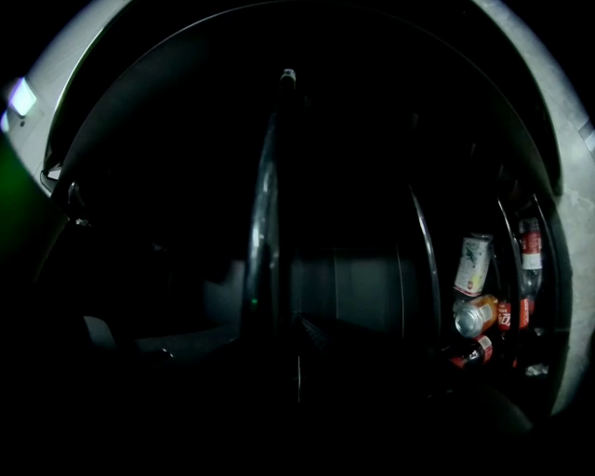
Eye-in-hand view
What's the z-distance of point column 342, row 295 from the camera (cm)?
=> 24 cm
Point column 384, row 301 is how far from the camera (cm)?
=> 23 cm
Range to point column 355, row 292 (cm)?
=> 24 cm
